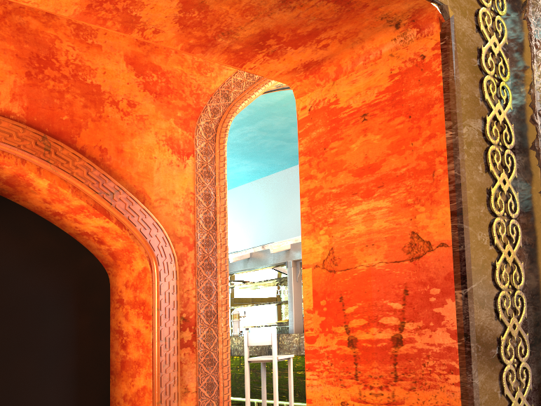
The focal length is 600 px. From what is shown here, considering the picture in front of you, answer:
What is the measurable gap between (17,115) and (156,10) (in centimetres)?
238

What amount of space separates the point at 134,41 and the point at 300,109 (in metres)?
2.43

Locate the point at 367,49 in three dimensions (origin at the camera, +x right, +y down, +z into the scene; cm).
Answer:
(48, -77, 305)

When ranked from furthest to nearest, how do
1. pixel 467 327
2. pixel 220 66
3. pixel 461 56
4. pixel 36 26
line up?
pixel 220 66 → pixel 36 26 → pixel 461 56 → pixel 467 327

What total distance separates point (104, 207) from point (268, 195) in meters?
7.58

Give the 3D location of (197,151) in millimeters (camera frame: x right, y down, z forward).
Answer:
(-628, -447, 5552)

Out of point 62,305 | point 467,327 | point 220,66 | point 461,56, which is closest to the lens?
point 467,327

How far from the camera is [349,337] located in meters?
2.98

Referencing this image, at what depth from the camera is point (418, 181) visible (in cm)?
272

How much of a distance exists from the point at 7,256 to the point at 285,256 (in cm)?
459

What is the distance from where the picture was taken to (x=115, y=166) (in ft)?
16.8

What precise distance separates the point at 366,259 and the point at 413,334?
0.48m

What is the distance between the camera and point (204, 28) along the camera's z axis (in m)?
2.93

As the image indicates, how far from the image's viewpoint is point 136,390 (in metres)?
5.12

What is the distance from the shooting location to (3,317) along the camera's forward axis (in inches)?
205

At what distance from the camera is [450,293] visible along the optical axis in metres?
2.49

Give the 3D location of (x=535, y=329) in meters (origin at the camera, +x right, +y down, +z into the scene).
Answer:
(1.29, 0.61, 2.70)

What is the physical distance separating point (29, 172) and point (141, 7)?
7.83ft

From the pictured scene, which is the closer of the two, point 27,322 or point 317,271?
point 317,271

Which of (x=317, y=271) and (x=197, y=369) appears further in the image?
(x=197, y=369)

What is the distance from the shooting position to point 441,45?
2693mm

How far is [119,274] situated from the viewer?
5562 mm

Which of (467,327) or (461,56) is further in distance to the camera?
(461,56)
